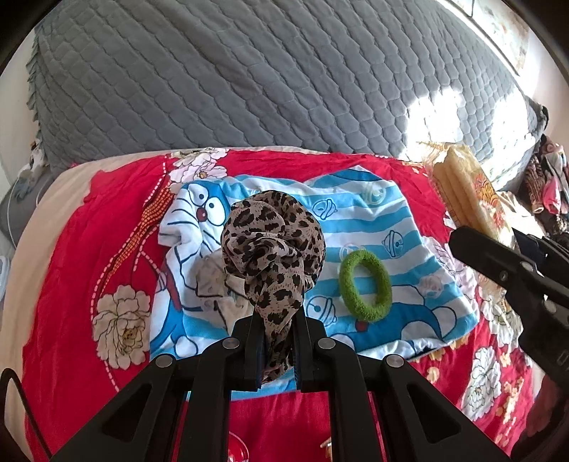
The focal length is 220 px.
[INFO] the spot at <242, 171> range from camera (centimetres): 36.3
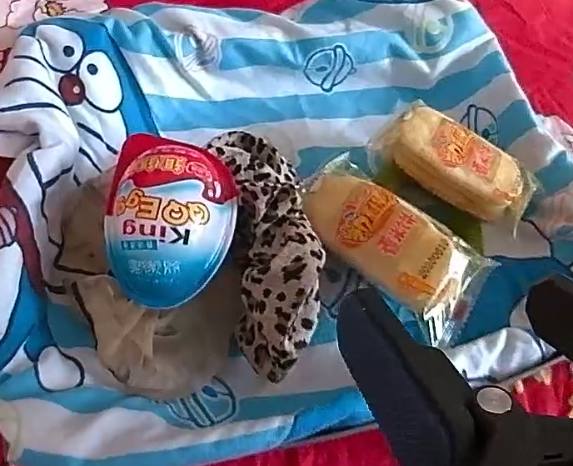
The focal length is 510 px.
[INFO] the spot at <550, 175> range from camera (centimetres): 28.0
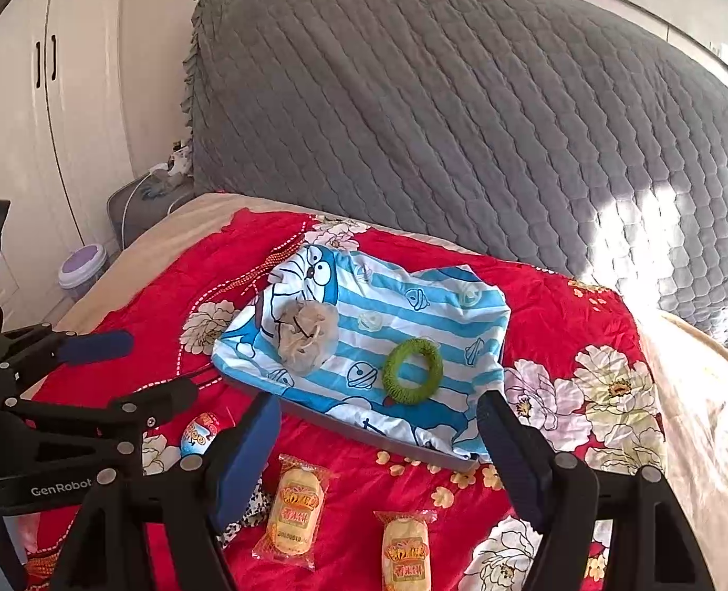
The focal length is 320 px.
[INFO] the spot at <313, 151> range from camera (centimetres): 61.4
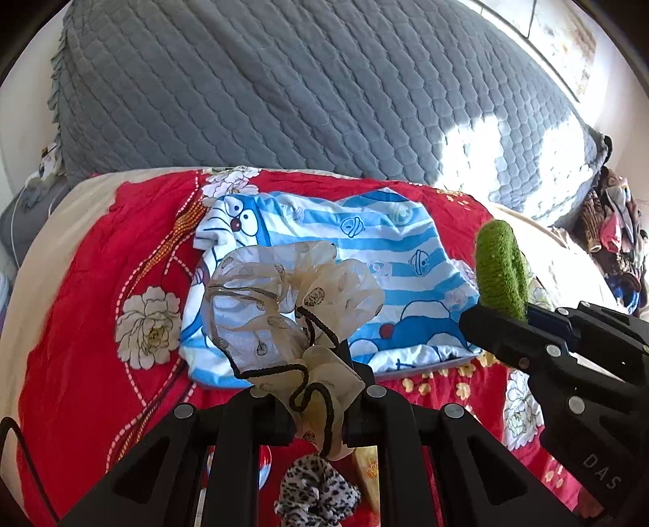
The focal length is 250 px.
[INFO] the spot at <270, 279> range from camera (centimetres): 9.7
